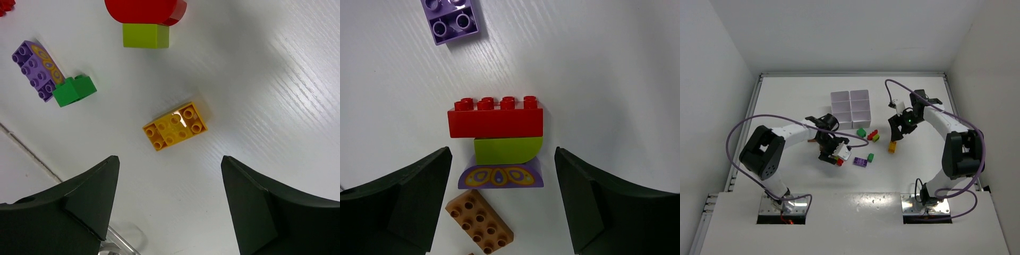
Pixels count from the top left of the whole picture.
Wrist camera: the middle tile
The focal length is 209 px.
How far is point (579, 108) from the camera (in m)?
0.16
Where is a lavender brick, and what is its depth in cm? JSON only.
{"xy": [450, 18], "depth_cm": 13.6}
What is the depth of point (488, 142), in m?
0.14
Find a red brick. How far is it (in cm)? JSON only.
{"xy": [495, 119], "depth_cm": 13.9}
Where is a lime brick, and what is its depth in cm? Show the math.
Pixel: (507, 150)
Edges: (475, 152), (539, 150)
Size in pixels = √((539 − 475)² + (152 − 150)²) = 64 px
Real size ≈ 4.5 cm
Depth = focal length × real size / size in pixels = 209 × 4.5 / 64 = 14.7 cm
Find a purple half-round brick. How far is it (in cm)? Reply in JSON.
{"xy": [501, 177], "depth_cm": 14.9}
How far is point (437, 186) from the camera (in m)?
0.12
